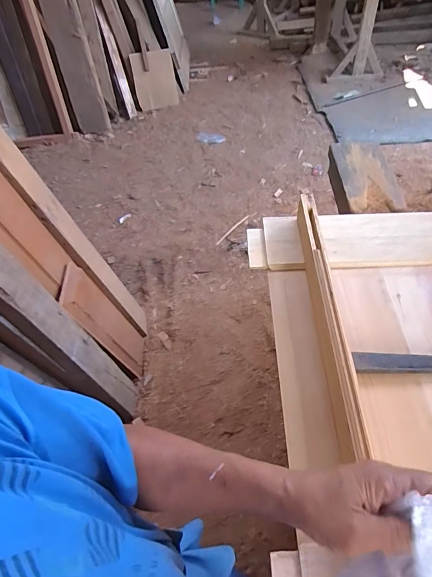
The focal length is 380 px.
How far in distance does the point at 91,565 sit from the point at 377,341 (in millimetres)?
795

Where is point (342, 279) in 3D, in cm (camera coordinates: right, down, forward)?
(34.2, -2.4, 100.4)

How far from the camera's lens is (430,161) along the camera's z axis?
2.323 metres

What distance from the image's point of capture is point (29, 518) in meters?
0.229

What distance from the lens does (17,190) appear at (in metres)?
1.103

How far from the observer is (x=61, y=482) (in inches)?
10.64

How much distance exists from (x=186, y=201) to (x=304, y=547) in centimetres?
200.8

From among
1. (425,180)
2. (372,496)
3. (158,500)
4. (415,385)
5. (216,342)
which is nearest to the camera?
(372,496)

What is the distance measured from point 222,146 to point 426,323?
2.173 metres

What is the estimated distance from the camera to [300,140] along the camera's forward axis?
2643 mm

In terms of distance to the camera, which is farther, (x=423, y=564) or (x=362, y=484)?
(x=362, y=484)

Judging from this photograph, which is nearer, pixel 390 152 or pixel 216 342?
pixel 216 342

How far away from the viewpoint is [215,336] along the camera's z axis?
1746 millimetres

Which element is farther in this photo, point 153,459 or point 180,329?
point 180,329

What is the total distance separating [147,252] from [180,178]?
2.182 feet

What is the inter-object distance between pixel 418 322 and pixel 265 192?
5.369 feet

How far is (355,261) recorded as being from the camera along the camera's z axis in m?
1.026

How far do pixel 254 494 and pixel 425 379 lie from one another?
631mm

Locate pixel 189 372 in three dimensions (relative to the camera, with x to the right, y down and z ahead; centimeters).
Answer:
(-11.5, 36.4, 164.3)

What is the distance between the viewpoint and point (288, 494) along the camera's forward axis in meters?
0.324

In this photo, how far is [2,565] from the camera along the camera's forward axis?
0.652 ft

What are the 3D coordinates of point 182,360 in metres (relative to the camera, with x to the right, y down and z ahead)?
(-0.148, 0.317, 1.677)

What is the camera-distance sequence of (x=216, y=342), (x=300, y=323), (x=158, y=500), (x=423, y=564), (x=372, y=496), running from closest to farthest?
1. (x=423, y=564)
2. (x=372, y=496)
3. (x=158, y=500)
4. (x=300, y=323)
5. (x=216, y=342)
